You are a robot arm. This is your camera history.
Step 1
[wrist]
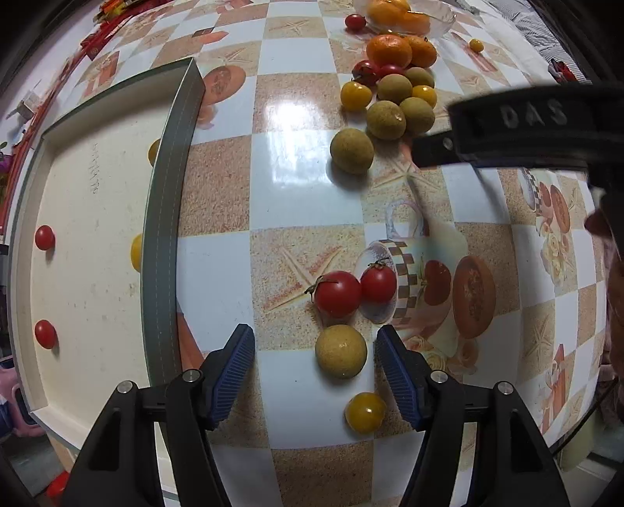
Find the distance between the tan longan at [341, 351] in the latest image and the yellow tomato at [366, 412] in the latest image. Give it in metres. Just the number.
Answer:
0.038
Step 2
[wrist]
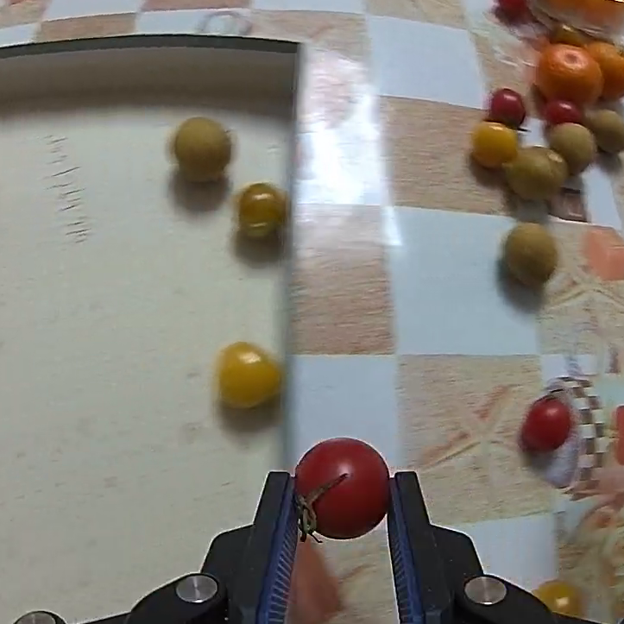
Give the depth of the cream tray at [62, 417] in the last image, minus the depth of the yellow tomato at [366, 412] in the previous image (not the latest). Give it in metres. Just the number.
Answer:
0.069
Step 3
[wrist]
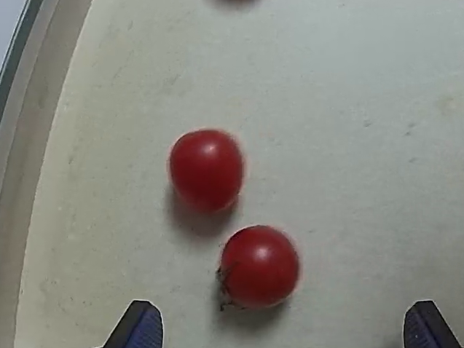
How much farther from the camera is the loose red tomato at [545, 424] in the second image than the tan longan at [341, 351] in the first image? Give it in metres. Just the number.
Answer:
0.088
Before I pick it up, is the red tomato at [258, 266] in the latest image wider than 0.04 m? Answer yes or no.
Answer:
no
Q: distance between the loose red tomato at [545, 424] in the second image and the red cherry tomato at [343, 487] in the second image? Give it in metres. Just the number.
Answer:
0.112
